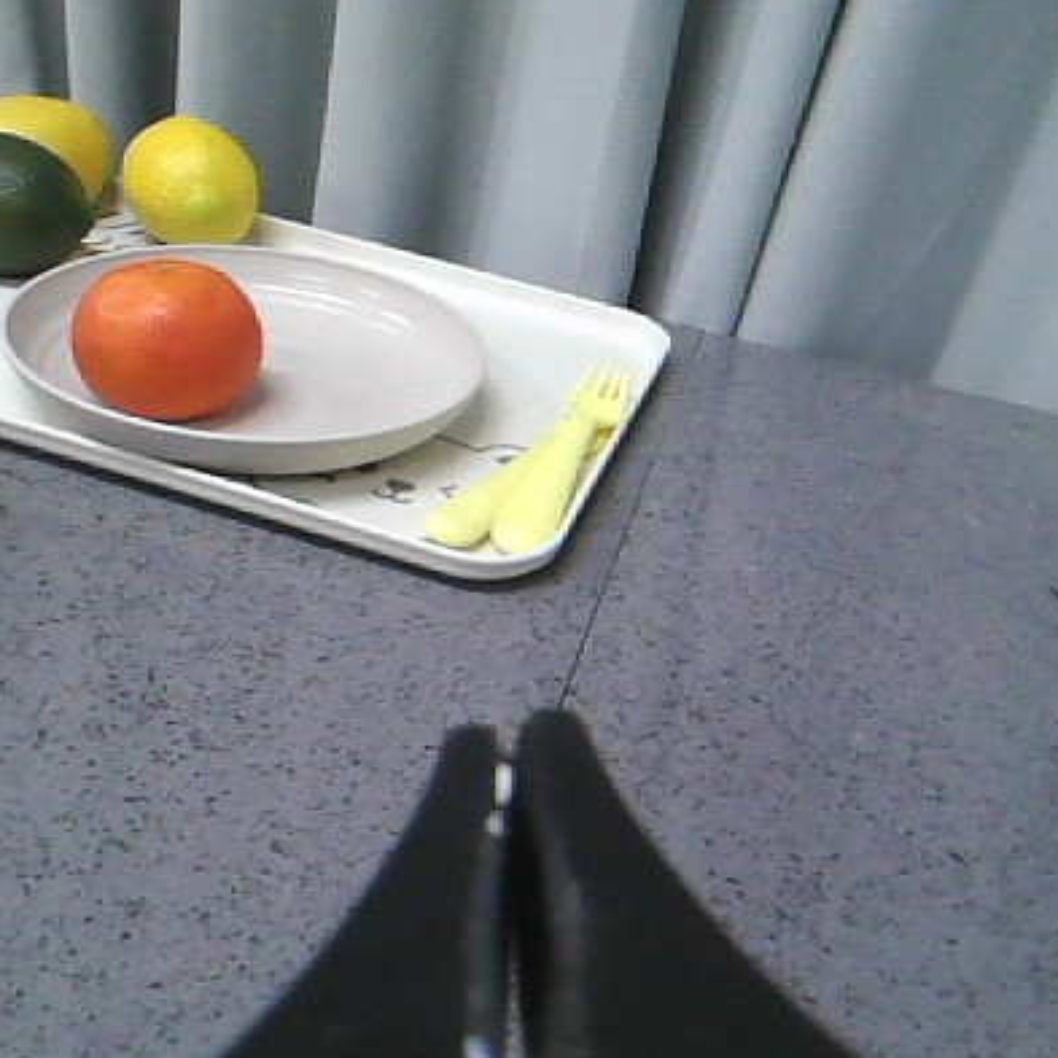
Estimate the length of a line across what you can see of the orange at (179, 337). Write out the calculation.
Actual size ~ 7.1 cm
Edges: (71, 337), (262, 337)
Size in pixels = 262 - 71 = 191 px
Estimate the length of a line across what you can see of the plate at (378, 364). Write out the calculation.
Actual size ~ 19.5 cm
Edges: (7, 334), (481, 386)
Size in pixels = sqrt((481 - 7)**2 + (386 - 334)**2) = 477 px
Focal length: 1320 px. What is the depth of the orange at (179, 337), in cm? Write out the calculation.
Depth = focal length * actual size / size in pixels = 1320 * 7.1 / 191 = 49.1 cm
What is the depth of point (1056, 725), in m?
0.451
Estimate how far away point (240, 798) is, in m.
0.364
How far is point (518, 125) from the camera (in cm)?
71.4
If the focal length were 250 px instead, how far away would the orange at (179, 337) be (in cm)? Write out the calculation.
Depth = focal length * actual size / size in pixels = 250 * 7.1 / 191 = 9.3 cm
